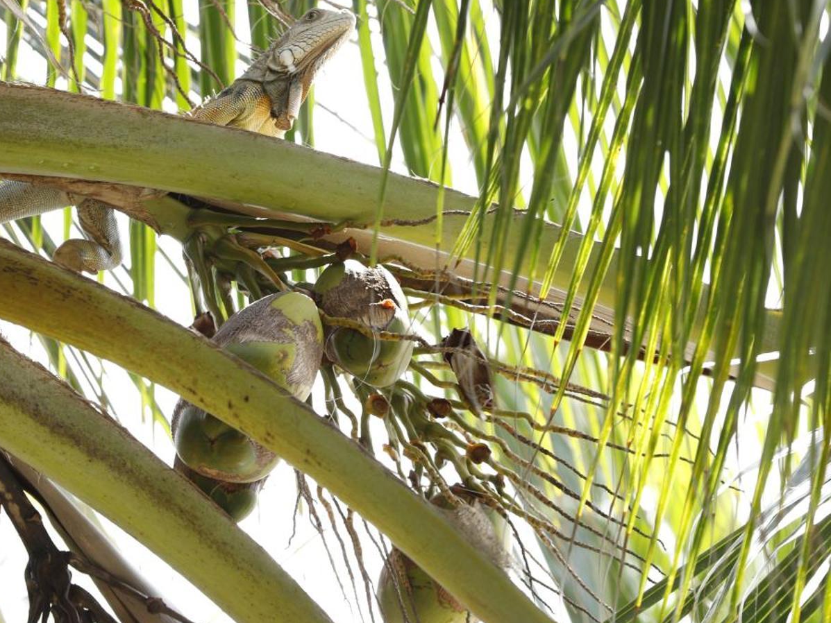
[INFO] the young coconut at pixel <275, 357> range from camera: 256 cm.
[INFO] camera-to-point at <309, 251> distance: 275 cm.
[INFO] depth reading for the point at <194, 437>: 263 cm.
[INFO] camera-to-point at <69, 110> distance: 261 cm.
[INFO] straight-line distance the point at <143, 139> to the young coconut at pixel <275, 357>: 29 cm.
[INFO] the point at <143, 139> distance to camera: 261 cm.
[INFO] d(the point at <69, 110>, the point at <309, 251>): 35 cm.
